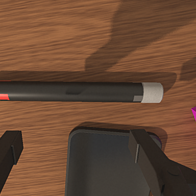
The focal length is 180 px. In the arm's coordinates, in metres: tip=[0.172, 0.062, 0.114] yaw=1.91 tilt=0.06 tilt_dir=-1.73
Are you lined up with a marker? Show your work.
Marker: at (69, 91)
Spot straight below the gripper: (79, 107)
Offset right in the image ≈ -0.006 m
Offset up in the image ≈ 0.018 m
Image right, in the arm's axes = (cos(yaw), sin(yaw)) = (cos(1.91), sin(1.91)) = (-0.333, 0.943)
Image up, in the arm's axes = (-sin(yaw), cos(yaw)) = (-0.943, -0.333)
Move = offset right * image right + offset up * image up = -0.006 * (-0.333, 0.943) + 0.018 * (-0.943, -0.333) = (-0.015, -0.012) m
New position = tip + move = (0.172, 0.062) + (-0.015, -0.012) = (0.157, 0.050) m
Length of the move = sqrt((-0.015)^2 + (-0.012)^2) = 0.019 m
Lined up (within 0.02 m)? 0.019 < 0.02, so yes
